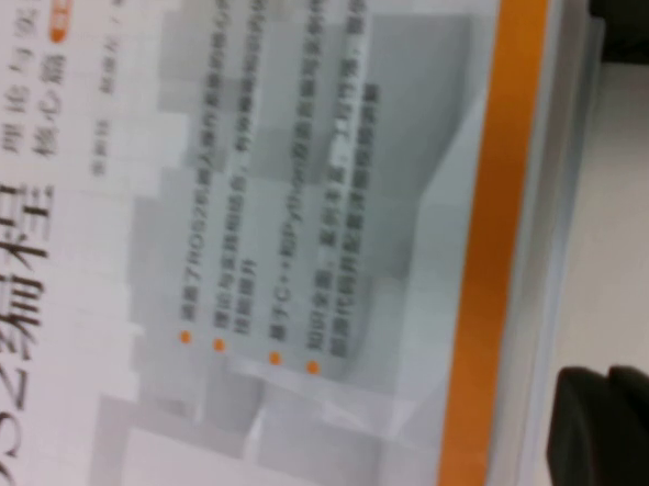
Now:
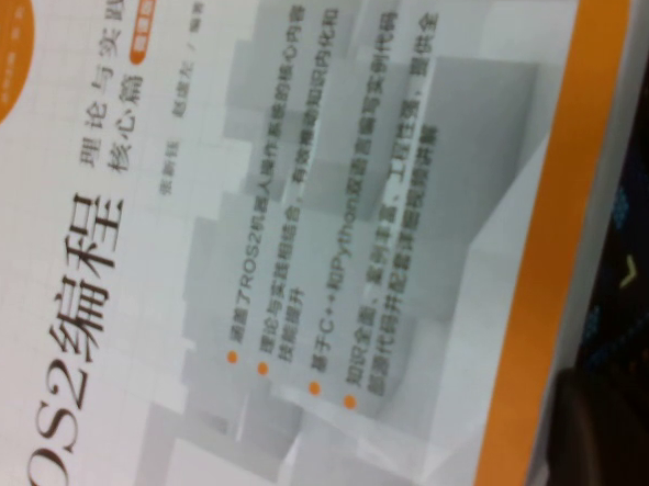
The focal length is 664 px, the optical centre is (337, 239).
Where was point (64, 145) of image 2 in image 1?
out of view
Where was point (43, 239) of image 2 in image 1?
out of view
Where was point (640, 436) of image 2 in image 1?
on the gripper
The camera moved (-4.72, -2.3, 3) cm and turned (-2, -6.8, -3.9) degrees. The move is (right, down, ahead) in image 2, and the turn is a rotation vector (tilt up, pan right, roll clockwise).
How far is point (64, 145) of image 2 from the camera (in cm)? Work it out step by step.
In image 1: out of view, so can't triangulate
Depth ≈ 17.5 cm
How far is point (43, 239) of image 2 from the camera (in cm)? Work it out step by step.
In image 1: out of view, so can't triangulate
Depth ≈ 17.9 cm
